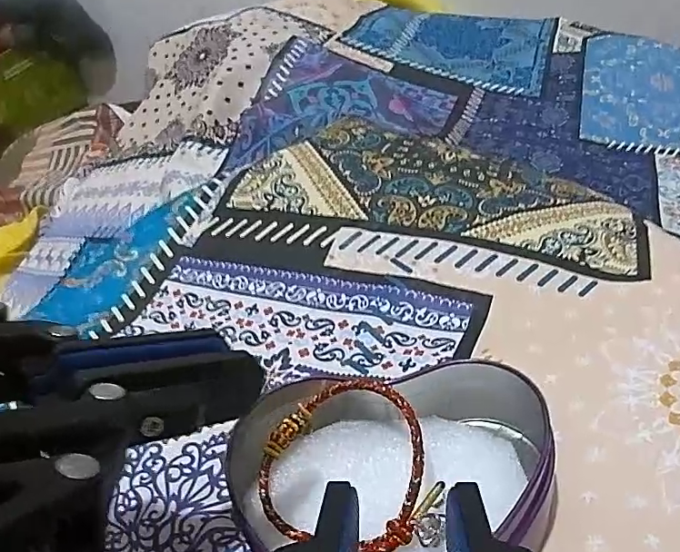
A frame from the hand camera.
is the point at (118, 26) closer than 3500 millimetres to the camera
yes

How much is the distance from the point at (118, 26) to the point at (3, 493)? Use a full sentence.
The Euclidean distance from the point at (118, 26) to the point at (3, 493) measures 1814 millimetres.

Do you think the point at (500, 94) or the point at (3, 493) is closer to the camera? Use a full sentence.
Of the point at (500, 94) and the point at (3, 493), the one in front from the camera's view is the point at (3, 493).

which is deeper the point at (638, 363) or the point at (490, 305)
Use a full sentence.
Measured from the camera, the farther of the point at (638, 363) and the point at (490, 305) is the point at (490, 305).

Of the point at (195, 486) and the point at (76, 424), which is a longer way from the camera? Use a full sentence.
From the camera's viewpoint, the farther of the point at (195, 486) and the point at (76, 424) is the point at (195, 486).

Work out how far the point at (195, 486) is from the point at (500, 94). Use a full sentence.
The straight-line distance between the point at (195, 486) and the point at (500, 94) is 571 millimetres.

